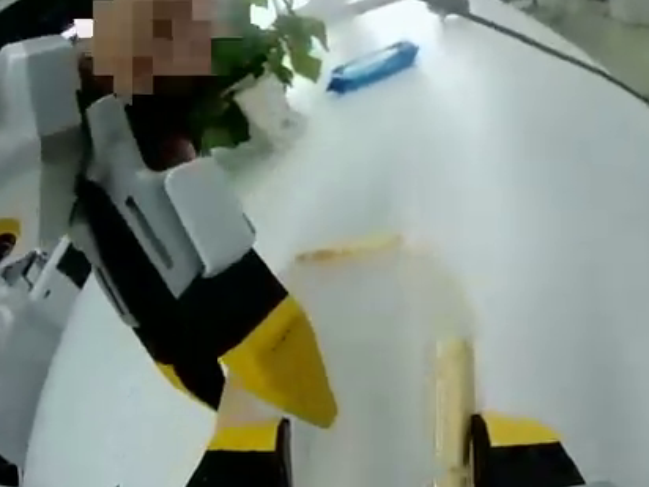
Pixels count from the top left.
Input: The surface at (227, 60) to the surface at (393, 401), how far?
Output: Best guess: 478 millimetres.
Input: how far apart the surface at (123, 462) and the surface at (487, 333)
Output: Close to 387 millimetres.
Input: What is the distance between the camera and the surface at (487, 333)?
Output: It's about 176 millimetres away.
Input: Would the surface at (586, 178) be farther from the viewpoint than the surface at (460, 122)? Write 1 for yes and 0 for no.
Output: 0
